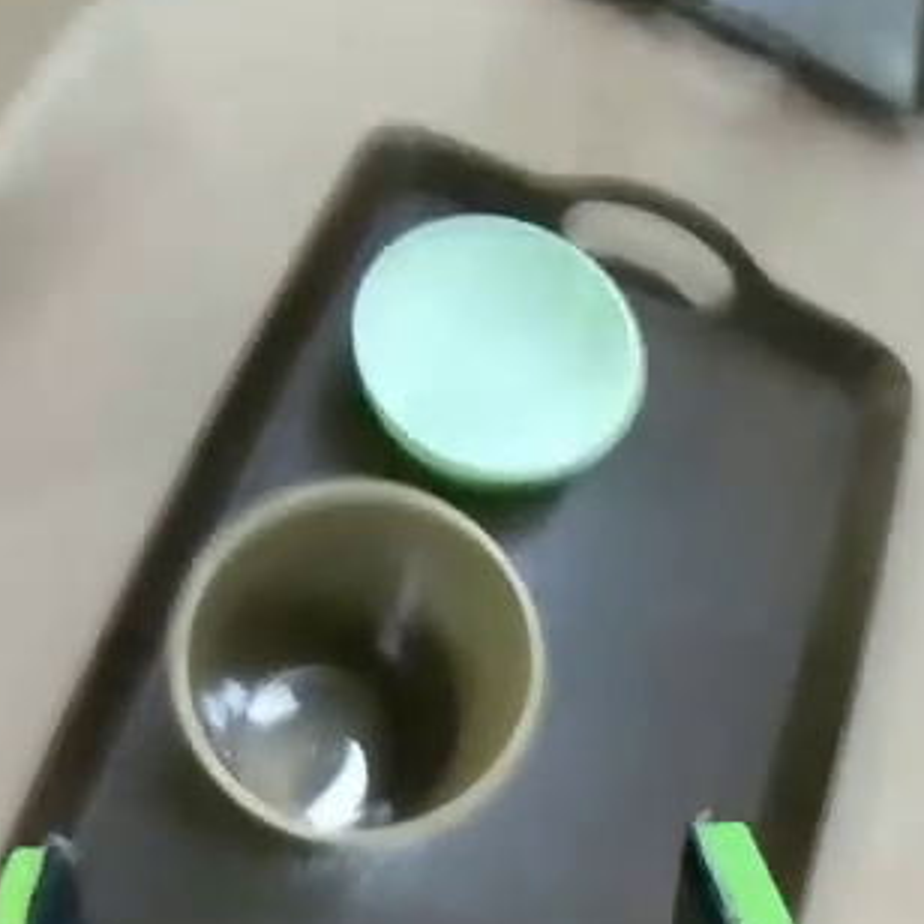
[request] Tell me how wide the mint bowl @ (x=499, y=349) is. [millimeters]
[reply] That'd be about 118 millimeters.
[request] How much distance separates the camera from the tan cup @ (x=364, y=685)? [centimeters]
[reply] Looks like 41 centimeters.
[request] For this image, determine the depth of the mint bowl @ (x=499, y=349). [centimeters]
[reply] Approximately 42 centimeters.
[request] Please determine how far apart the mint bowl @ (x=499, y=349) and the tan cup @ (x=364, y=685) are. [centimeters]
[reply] Looks like 14 centimeters.
